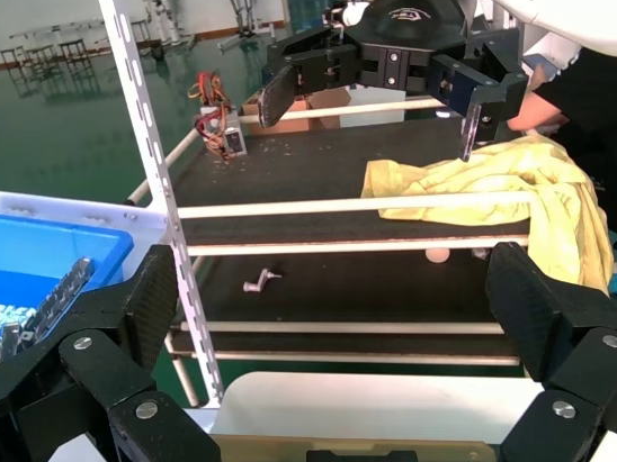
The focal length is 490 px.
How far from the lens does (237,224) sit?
1.242m

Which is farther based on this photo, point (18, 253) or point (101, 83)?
point (101, 83)

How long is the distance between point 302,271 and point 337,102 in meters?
0.649

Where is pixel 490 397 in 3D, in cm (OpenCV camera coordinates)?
(27.3, 25.0, 73.4)

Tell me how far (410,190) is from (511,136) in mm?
410

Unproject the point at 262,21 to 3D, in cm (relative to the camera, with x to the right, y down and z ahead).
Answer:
(-55.4, -254.3, 593.6)

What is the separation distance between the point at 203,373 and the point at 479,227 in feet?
2.227

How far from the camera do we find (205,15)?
19.250 feet

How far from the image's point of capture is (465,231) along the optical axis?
1111 millimetres

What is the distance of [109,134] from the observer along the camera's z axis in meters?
4.347

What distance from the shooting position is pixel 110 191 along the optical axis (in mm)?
3497

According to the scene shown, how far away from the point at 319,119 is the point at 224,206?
604 mm

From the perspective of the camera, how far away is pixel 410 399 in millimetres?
745

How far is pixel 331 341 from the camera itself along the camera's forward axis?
1.389 meters

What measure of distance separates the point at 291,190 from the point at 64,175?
294.8 centimetres

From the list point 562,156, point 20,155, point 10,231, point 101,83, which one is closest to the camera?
point 10,231

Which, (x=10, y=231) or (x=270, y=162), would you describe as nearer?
(x=10, y=231)

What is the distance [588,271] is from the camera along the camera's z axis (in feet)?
3.666

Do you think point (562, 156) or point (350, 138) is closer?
point (562, 156)

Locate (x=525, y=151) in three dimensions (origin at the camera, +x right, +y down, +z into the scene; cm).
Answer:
(48.4, -17.9, 109.8)

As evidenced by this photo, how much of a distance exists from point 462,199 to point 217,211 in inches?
22.54

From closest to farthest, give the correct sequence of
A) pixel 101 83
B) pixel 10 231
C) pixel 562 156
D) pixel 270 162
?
1. pixel 10 231
2. pixel 562 156
3. pixel 270 162
4. pixel 101 83

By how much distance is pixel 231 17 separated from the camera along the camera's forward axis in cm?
589.8
